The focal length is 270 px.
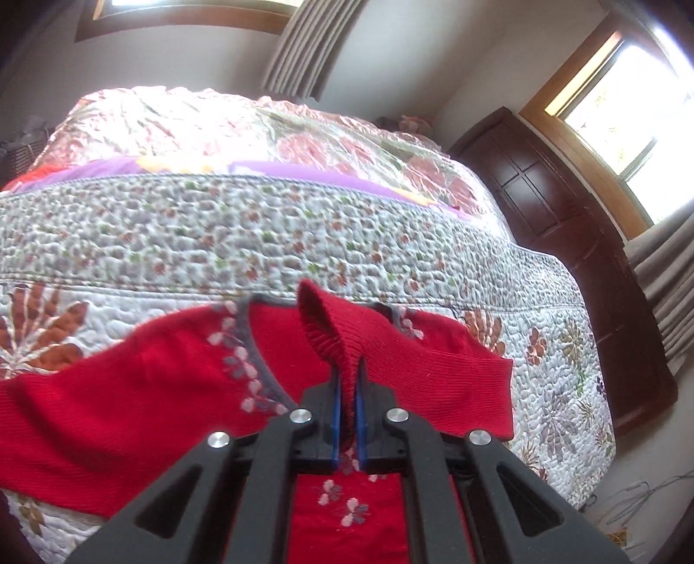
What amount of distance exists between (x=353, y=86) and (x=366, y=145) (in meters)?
0.75

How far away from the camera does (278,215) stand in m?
0.29

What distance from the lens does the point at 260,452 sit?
0.06 m

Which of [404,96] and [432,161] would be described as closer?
[432,161]

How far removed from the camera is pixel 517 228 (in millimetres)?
1078

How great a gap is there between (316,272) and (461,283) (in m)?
0.22

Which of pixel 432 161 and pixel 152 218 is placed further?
pixel 432 161

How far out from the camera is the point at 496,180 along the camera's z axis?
1.17m

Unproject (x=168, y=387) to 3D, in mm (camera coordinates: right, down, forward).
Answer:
(-156, 81, 185)

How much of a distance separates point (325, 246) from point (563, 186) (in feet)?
4.30

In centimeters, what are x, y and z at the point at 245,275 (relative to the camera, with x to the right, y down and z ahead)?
(-10.4, -2.0, 25.9)

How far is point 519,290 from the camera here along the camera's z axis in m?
0.50

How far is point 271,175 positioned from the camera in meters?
0.31

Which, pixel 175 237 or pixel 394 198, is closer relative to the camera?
pixel 175 237

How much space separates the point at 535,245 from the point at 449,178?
1.699ft

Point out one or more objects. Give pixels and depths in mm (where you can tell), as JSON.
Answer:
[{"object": "dark wooden cabinet", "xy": [577, 243]}, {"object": "floral quilt", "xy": [260, 234], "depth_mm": 277}, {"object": "shiny patterned cover", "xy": [243, 126], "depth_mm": 770}]

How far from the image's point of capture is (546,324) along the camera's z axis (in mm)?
477

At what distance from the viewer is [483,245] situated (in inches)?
17.24
